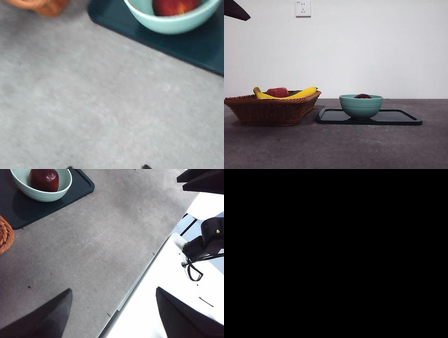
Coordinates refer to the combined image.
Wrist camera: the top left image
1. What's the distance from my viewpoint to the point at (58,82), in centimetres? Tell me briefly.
Looking through the camera, the point at (58,82) is about 38 centimetres away.
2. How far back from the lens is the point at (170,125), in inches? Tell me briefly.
The distance between the lens and the point at (170,125) is 12 inches.
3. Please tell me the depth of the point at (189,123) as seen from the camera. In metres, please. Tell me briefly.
Seen from the camera, the point at (189,123) lies at a depth of 0.31 metres.
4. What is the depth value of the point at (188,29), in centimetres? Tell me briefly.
The point at (188,29) has a depth from the camera of 33 centimetres.
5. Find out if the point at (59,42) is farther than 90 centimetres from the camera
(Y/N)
N
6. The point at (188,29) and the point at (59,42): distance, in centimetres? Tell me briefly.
Straight-line distance, the point at (188,29) to the point at (59,42): 18 centimetres.
